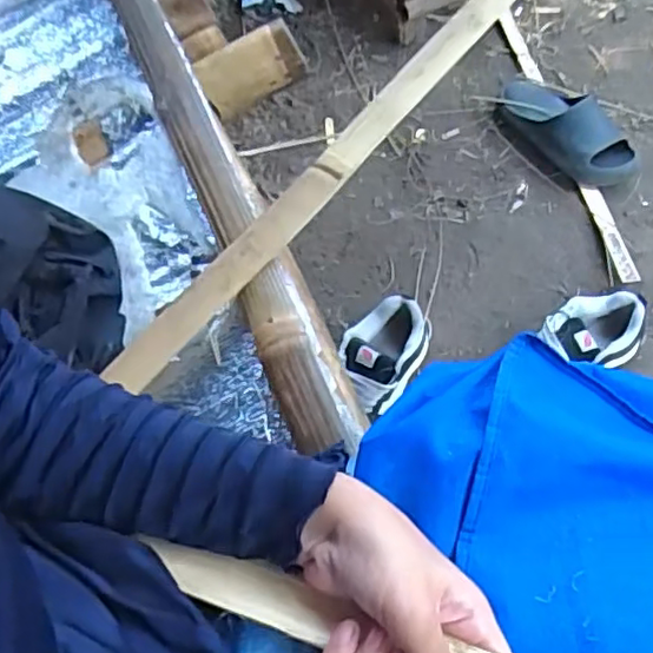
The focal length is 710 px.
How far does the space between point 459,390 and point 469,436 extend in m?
0.033

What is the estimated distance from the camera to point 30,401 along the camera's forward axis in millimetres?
395

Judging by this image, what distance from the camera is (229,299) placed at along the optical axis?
0.628 metres

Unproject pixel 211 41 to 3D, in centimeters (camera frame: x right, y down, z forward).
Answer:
(-11.1, -29.8, 81.1)

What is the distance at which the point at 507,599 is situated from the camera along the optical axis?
361 mm

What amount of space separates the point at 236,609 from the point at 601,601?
19.4cm

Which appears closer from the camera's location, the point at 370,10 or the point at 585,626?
the point at 585,626

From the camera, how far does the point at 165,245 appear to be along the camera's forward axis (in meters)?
0.695

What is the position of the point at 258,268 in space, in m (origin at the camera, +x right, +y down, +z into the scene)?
(-0.050, -0.047, 0.621)

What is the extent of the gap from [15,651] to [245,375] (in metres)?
0.353

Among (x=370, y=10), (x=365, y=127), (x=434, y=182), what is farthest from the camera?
(x=370, y=10)

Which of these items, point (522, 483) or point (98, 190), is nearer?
point (522, 483)

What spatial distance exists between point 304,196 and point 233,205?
0.233ft

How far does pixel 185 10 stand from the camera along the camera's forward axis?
33.37 inches

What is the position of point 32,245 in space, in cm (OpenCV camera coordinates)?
(-24.1, -6.5, 67.6)

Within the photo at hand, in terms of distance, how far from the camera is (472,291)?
117.7 cm

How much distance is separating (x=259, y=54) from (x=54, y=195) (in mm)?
242

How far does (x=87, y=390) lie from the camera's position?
409 millimetres

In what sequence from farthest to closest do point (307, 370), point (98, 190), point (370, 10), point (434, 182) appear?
point (370, 10) > point (434, 182) > point (98, 190) > point (307, 370)

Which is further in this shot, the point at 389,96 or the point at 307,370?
the point at 389,96

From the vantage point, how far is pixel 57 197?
75.5 cm

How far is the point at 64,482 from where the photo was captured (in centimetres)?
39.2

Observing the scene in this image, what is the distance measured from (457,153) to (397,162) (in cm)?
11.2
